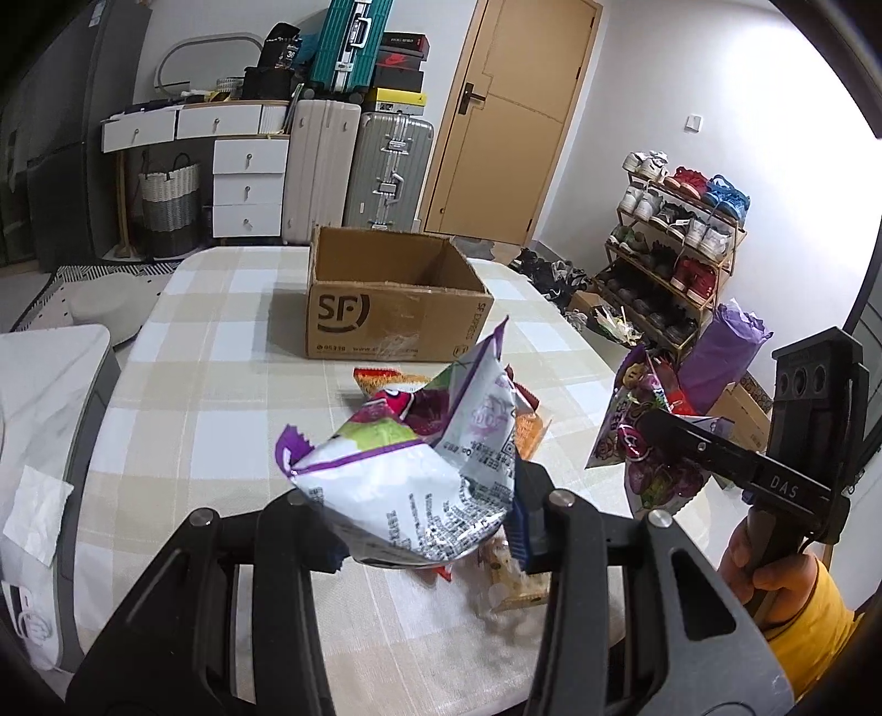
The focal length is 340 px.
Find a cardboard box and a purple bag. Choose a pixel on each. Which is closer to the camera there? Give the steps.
Cardboard box: pixel (387, 294), depth ≈ 39.0 cm
Purple bag: pixel (699, 384), depth ≈ 143.1 cm
Depths: 39.0 < 143.1
Closer: cardboard box
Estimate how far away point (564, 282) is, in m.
2.199
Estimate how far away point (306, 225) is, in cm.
169.4
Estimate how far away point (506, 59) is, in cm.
197.6
